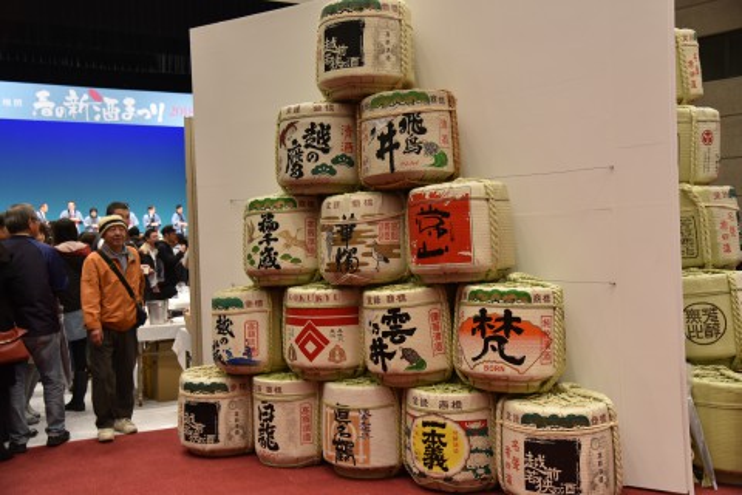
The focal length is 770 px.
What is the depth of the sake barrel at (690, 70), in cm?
383.4
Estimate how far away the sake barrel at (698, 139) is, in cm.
377.3
